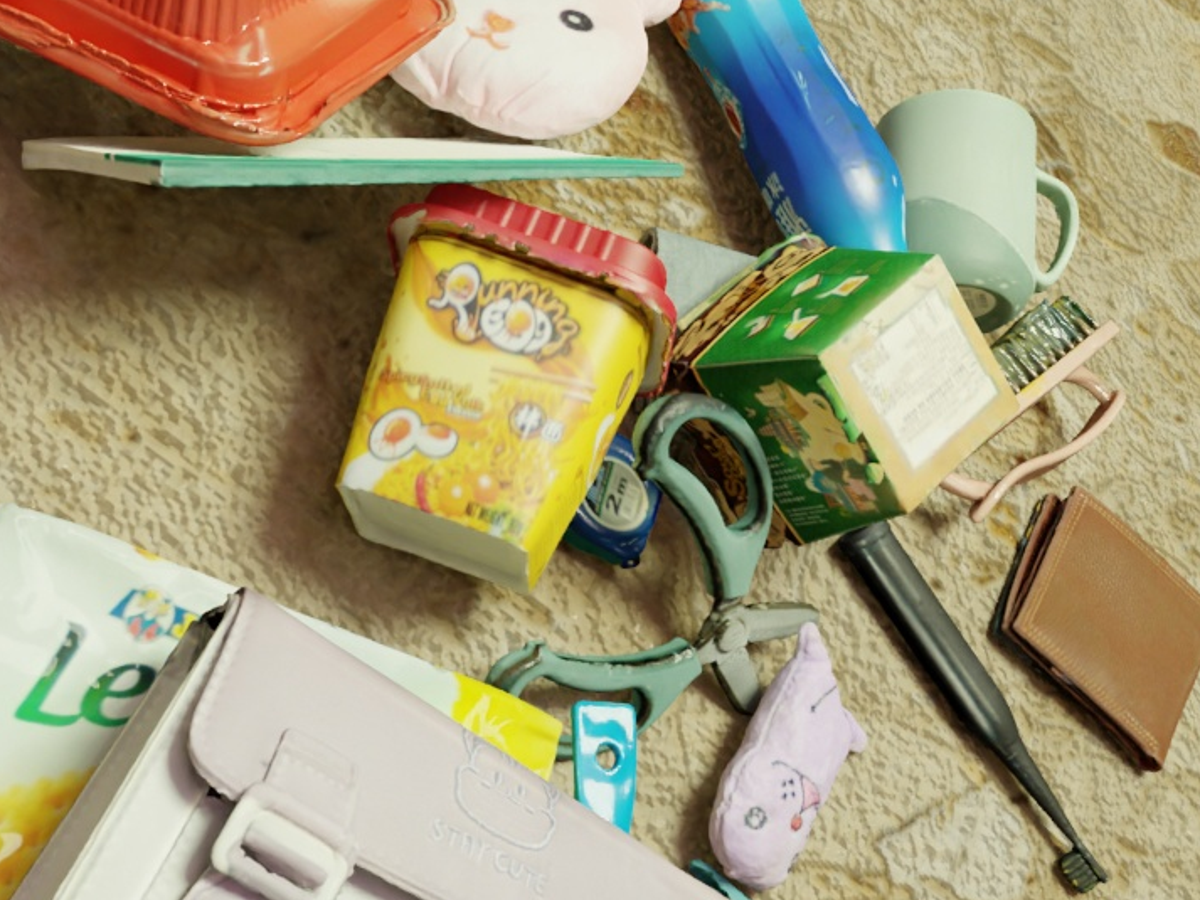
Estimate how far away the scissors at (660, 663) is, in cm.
63.2
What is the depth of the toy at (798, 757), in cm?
66.5
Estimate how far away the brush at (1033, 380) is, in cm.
79.3
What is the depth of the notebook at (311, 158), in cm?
59.2
